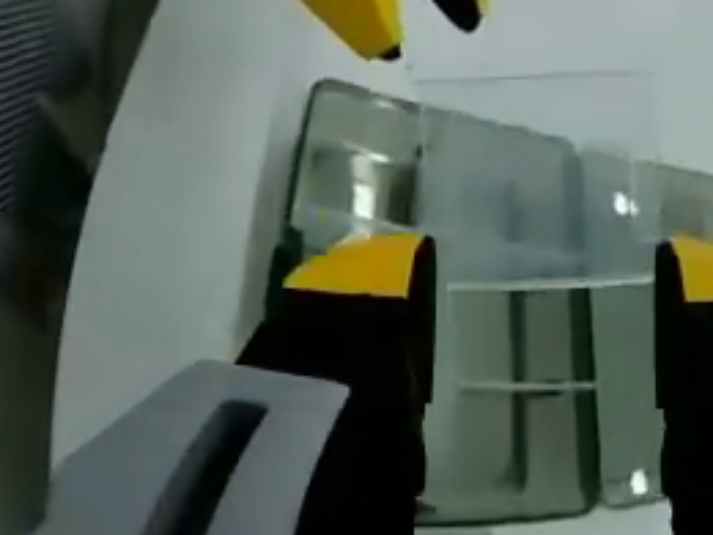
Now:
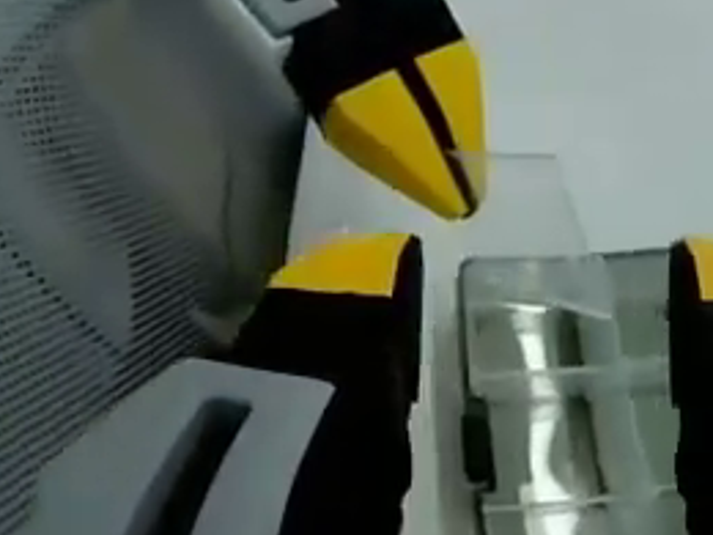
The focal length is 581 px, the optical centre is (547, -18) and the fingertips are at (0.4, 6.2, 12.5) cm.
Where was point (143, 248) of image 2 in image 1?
[5, 15]
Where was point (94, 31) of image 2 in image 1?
out of view
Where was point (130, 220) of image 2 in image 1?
out of view
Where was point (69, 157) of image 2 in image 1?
out of view
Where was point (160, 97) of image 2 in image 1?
out of view
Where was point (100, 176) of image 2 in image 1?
out of view
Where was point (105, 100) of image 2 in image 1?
out of view
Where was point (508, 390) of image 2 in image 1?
[328, 230]
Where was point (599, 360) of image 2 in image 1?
[426, 223]
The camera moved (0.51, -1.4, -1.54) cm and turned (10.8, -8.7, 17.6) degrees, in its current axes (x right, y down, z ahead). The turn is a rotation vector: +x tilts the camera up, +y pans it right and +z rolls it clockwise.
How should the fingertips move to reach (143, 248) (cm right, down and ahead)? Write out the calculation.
Match in image 1: (5, 15)
Lens distortion: too large to triangulate
Estimated depth ≈ 19.2 cm
Right of the camera ≈ -17.9 cm
Down from the camera ≈ 11.8 cm
Offset = (right, down, depth) - fingertips = (-17.9, 11.8, 19.2) - (0.4, 6.2, 12.5) = (-18.3, 5.6, 6.7) cm
Would closing now pinch that exact spot? no
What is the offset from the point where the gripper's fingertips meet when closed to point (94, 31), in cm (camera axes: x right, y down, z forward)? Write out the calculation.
Match in image 1: out of view, so can't triangulate
Estimated depth ≈ 18.8 cm
Right of the camera ≈ -18.9 cm
Down from the camera ≈ 2.1 cm
Offset = (right, down, depth) - fingertips = (-18.9, 2.1, 18.8) - (0.4, 6.2, 12.5) = (-19.3, -4.1, 6.3) cm
Would closing now pinch that exact spot? no
